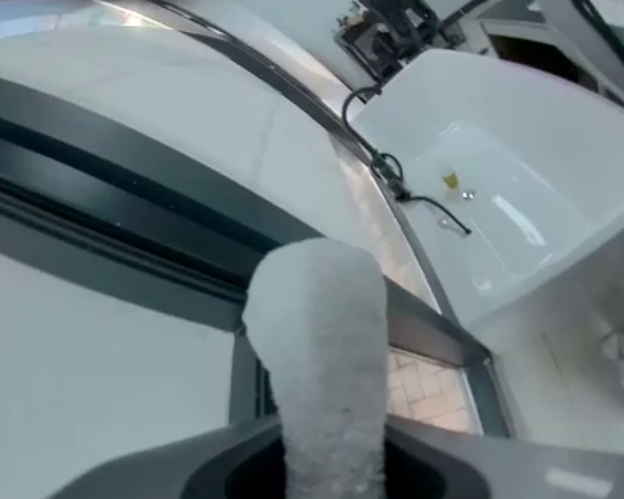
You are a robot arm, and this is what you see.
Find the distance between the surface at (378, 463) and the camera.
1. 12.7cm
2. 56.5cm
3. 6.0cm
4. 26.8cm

3

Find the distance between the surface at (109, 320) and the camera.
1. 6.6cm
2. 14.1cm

2

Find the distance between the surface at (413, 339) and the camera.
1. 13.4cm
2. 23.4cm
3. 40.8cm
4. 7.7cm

3

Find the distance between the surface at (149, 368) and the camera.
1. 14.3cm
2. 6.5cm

1

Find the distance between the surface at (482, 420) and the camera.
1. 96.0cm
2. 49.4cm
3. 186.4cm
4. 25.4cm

2

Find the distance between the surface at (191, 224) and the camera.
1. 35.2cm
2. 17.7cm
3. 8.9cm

2

